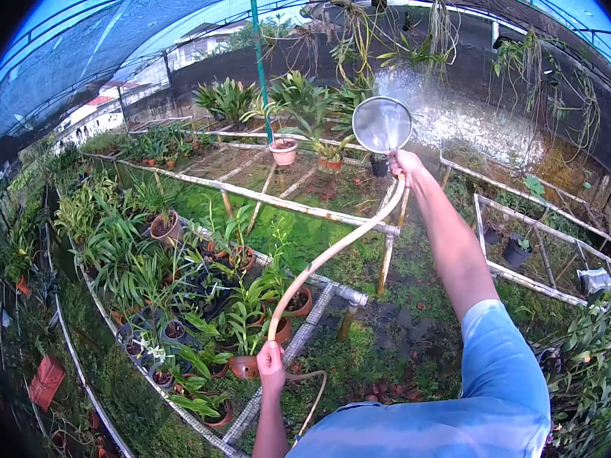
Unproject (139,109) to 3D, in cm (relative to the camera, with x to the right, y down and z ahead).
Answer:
(-432.1, -306.7, 432.9)

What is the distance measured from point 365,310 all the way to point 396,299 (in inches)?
11.11

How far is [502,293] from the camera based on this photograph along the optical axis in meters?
1.540

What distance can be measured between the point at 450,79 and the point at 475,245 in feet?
10.854

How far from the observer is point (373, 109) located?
653mm

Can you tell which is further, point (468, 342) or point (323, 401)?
point (323, 401)

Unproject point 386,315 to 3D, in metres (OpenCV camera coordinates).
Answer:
(0.587, 0.637, 1.569)

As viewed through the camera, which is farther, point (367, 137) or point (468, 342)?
point (367, 137)

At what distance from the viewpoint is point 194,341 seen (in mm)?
926

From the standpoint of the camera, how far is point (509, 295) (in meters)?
1.507

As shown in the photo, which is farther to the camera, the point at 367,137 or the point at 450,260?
the point at 367,137

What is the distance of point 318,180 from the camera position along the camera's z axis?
2908mm

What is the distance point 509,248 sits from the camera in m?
1.082

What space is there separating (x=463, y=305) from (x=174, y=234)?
62.68 inches

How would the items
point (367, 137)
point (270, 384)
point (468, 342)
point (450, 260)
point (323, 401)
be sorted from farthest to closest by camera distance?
point (323, 401) > point (367, 137) > point (270, 384) > point (450, 260) > point (468, 342)

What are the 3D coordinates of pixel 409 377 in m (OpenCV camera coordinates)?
(0.666, 0.966, 1.195)

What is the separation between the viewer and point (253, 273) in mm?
1270

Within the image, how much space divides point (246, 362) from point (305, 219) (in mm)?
1848

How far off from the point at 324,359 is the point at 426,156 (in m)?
3.245

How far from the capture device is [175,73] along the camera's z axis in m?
3.567

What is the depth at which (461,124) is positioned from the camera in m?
2.685

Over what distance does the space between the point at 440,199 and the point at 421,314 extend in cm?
148.3

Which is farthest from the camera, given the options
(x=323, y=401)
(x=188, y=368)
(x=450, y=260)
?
(x=323, y=401)
